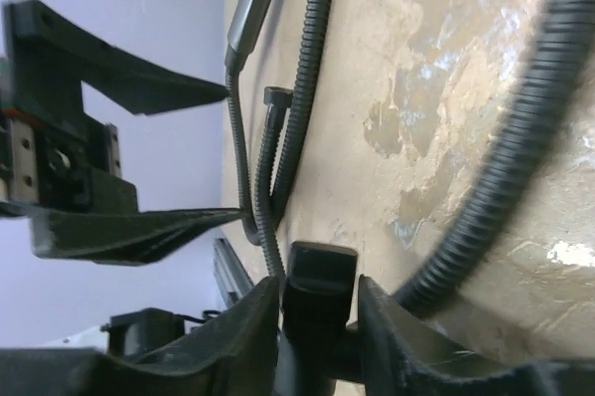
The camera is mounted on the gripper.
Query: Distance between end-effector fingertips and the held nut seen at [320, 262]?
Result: 14 mm.
